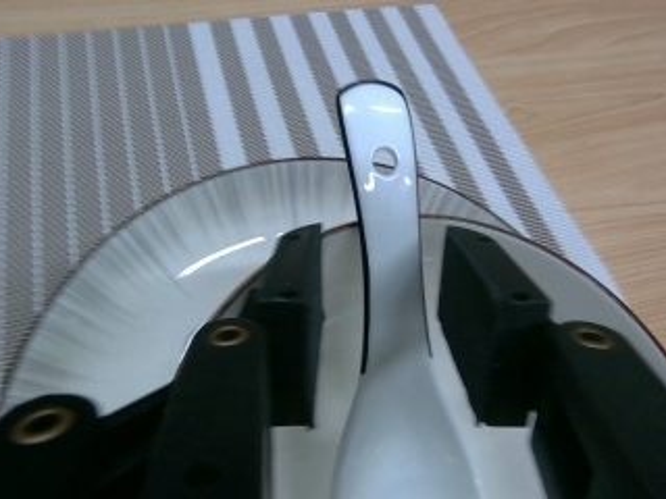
What's the distance from my viewpoint to the mat at (57, 125)?
20.6 cm
Estimate how far from the lens the plate at (159, 233) is.
15.4 cm
Judge whether the spot at (1, 48) lies more than 32 cm away from the camera.
no
Is the spot at (298, 181) more than 10 cm from where the picture was taken?
yes
what is distance of the spoon at (390, 312) to the camera
9.4 cm
Of the spot at (619, 57) and the spot at (533, 319), which one is farther from the camera?
the spot at (619, 57)
Now find how far the spoon at (390, 312) is from the plate at (159, 233).
9.5 cm
